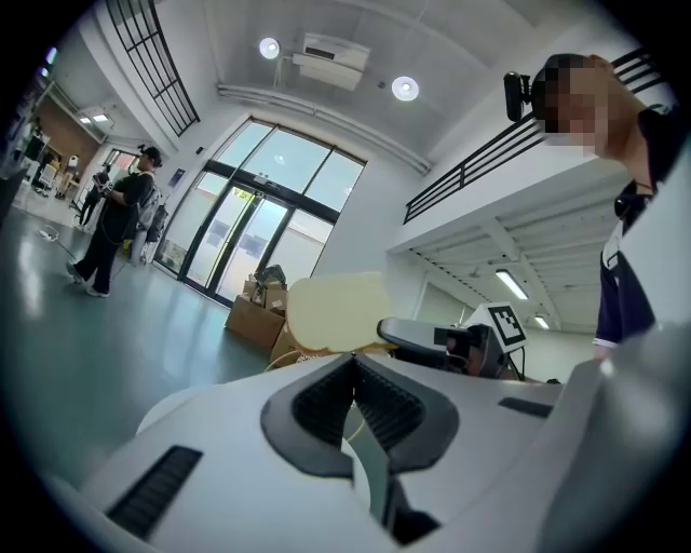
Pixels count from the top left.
[INFO] camera range to the surface at (x=406, y=267): 3.40 metres
[INFO] distance from camera to the surface at (x=448, y=251): 2.71 metres
[INFO] range the surface at (x=419, y=269) to the surface at (x=301, y=217): 2.79 metres
[INFO] front-most of the surface at (x=428, y=275), the surface at (x=272, y=297): the surface at (x=272, y=297)
[INFO] the surface at (x=221, y=237) depth estimate: 2.77 metres
[INFO] Euclidean the surface at (x=406, y=267)–the surface at (x=221, y=237): 3.90 metres
[INFO] the surface at (x=419, y=269) distance from lens: 3.47 metres
